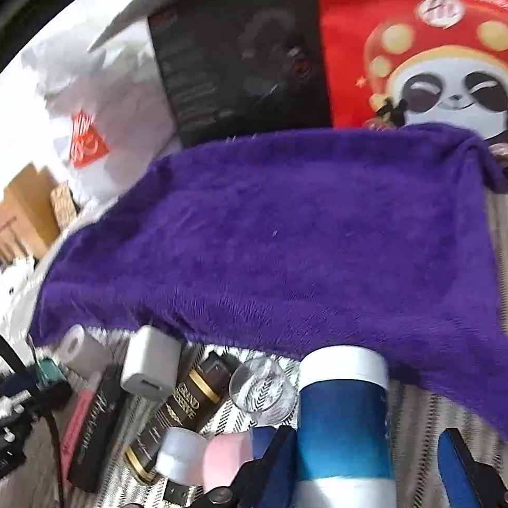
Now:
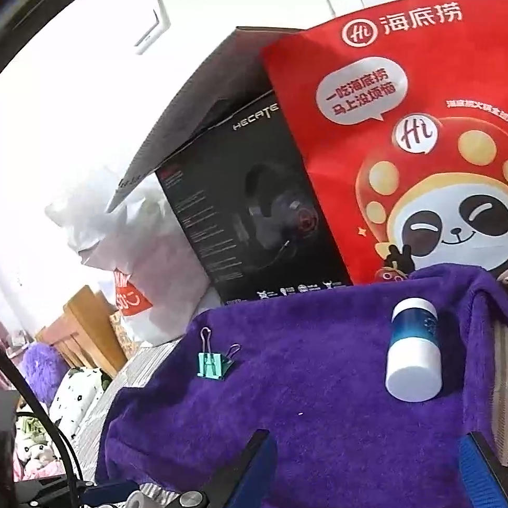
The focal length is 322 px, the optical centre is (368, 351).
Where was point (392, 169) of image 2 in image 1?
[408, 32]
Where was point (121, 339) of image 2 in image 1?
[60, 216]
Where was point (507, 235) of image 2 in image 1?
[503, 113]
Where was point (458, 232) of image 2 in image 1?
[456, 99]
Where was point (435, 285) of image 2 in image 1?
[426, 137]
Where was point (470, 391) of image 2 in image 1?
[467, 214]
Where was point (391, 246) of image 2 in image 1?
[387, 99]
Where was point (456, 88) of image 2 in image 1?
out of view
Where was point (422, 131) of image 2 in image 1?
[448, 10]
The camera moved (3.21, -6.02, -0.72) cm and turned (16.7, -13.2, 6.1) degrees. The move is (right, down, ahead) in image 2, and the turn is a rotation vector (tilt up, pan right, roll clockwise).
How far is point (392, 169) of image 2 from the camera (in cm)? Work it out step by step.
Match in image 1: (408, 32)
Lens distortion: too large to triangulate
Depth ≈ 22.4 cm
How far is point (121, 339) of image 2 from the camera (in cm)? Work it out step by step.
Match in image 1: (60, 216)
Lens distortion: too large to triangulate
Depth ≈ 74.1 cm
